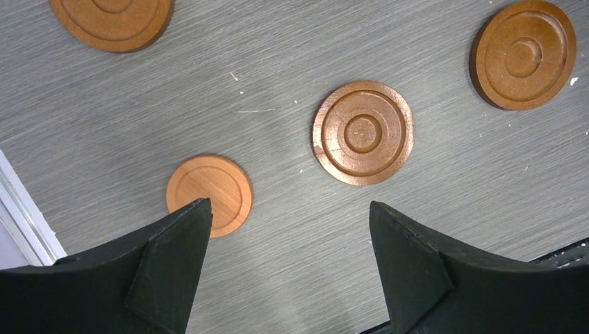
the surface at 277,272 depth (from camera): 34.5 cm.
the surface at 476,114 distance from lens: 32.7 cm.
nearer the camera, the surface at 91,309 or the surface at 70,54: The surface at 91,309.
